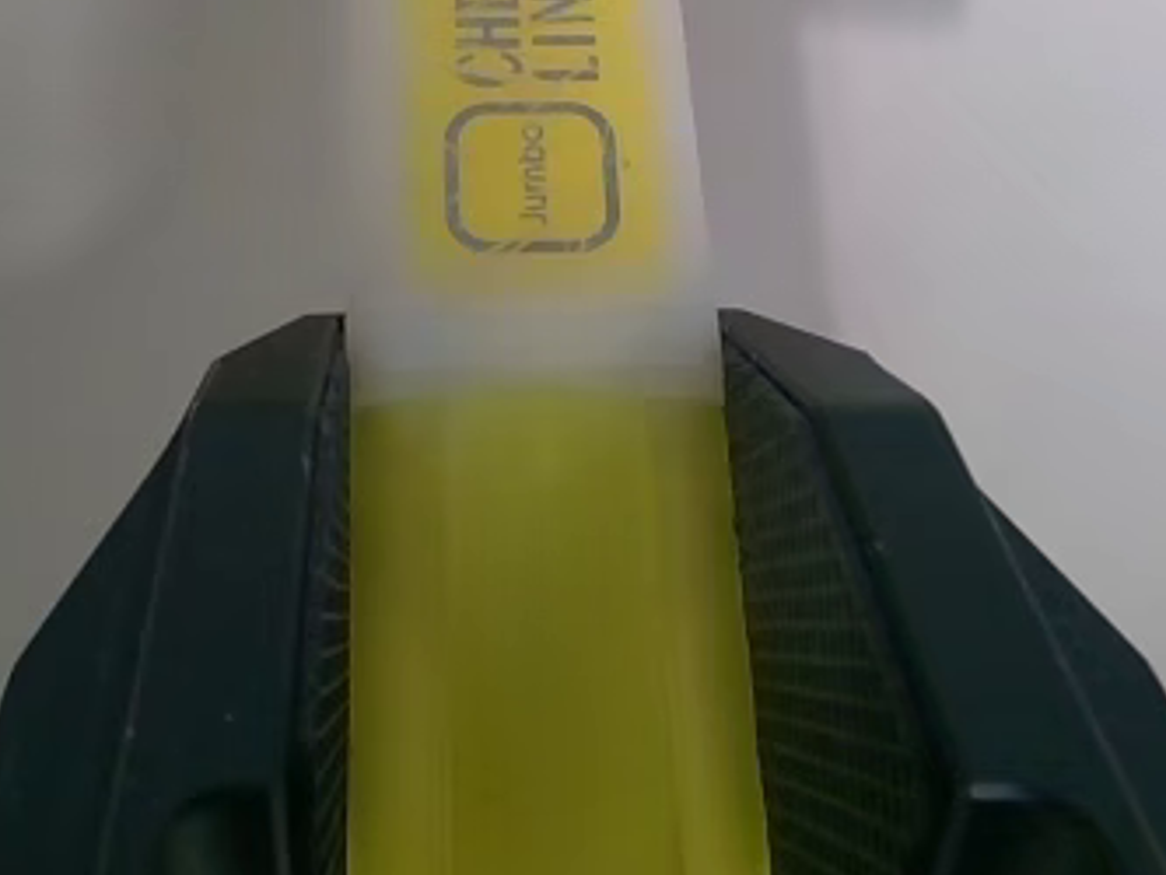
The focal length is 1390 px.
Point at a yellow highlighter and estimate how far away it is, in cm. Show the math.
Pixel: (526, 64)
Edge pixels: (357, 289), (696, 280)
Apparent span = √((696 - 357)² + (289 - 280)²) = 339 px
Actual span ≈ 2.2 cm
Depth = focal length · actual span / apparent span = 1390 · 2.2 / 339 = 9.0 cm
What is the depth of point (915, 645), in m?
0.062
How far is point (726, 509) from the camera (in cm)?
8.5
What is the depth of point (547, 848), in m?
0.079
